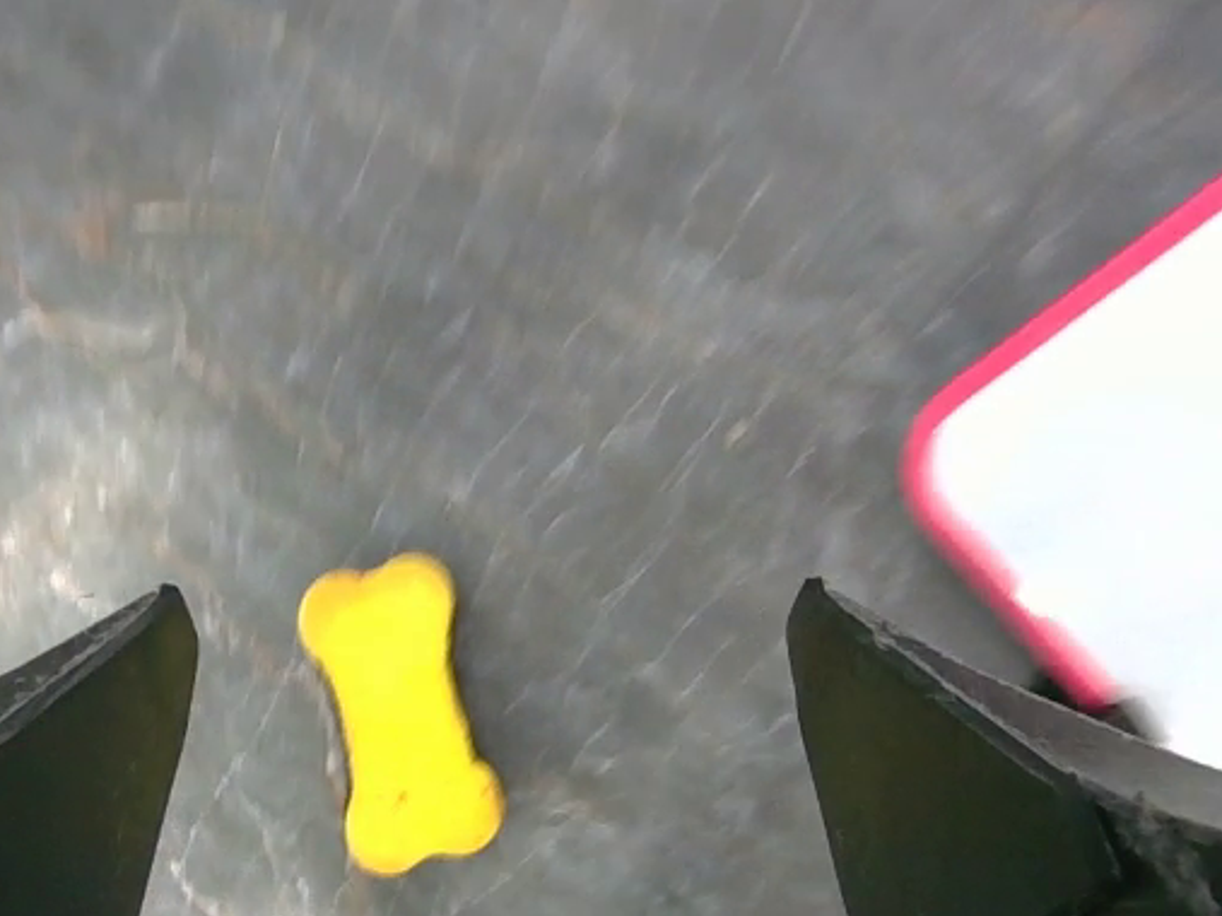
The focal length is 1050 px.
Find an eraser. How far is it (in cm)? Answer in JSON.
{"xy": [398, 709], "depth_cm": 24.7}
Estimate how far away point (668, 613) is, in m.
0.278
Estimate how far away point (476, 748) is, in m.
0.268
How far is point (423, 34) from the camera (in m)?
0.291
